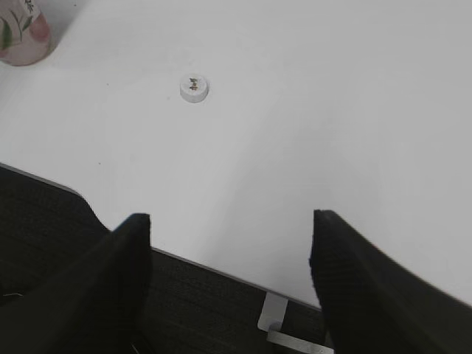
How far am I from the bottle, measured at the fingertips, in m? Tell me briefly. -> Around 0.328 m, I'd say.
